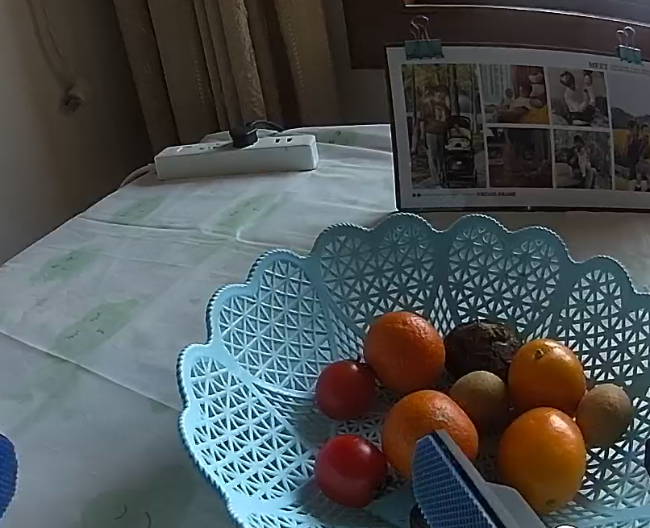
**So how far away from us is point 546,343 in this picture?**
19.8cm.

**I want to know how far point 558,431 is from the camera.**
16.5cm.

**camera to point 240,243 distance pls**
39.0cm.

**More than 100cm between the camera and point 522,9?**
No.

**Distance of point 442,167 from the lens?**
41.4cm.

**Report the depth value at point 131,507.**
18.1cm.

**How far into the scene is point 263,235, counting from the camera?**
40.1cm.

